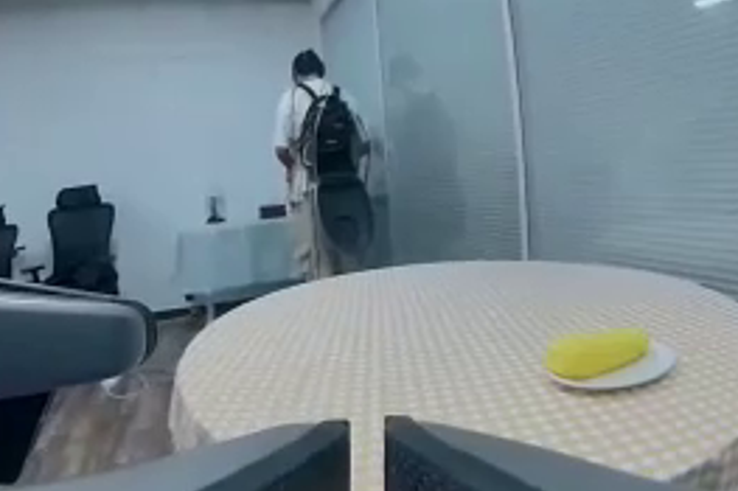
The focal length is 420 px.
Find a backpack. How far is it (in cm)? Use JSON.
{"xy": [326, 133], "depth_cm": 216.4}
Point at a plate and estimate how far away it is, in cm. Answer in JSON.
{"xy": [663, 357], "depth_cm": 45.5}
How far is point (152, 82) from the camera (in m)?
3.036
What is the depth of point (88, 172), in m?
2.914
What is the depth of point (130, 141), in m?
3.011
